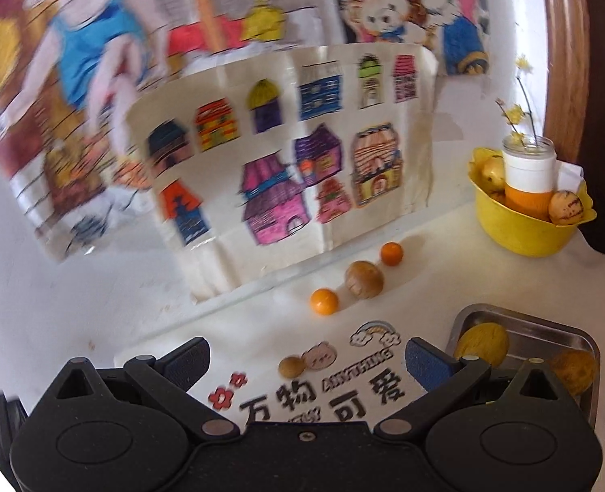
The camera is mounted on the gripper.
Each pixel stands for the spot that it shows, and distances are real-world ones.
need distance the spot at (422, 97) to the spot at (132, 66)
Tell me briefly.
Straight line: 33.9 centimetres.
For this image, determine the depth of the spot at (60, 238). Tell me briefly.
Approximately 26.9 centimetres.
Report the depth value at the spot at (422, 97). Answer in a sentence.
Its depth is about 34.2 centimetres.
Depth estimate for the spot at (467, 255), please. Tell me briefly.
Approximately 40.0 centimetres.
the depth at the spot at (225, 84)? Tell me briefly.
About 25.3 centimetres from the camera.
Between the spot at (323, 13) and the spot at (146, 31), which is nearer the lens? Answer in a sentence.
The spot at (146, 31) is nearer.
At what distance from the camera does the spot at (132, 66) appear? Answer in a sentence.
I'd estimate 21.5 centimetres.
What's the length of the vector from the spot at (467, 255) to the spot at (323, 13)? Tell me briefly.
Roughly 36.9 centimetres.
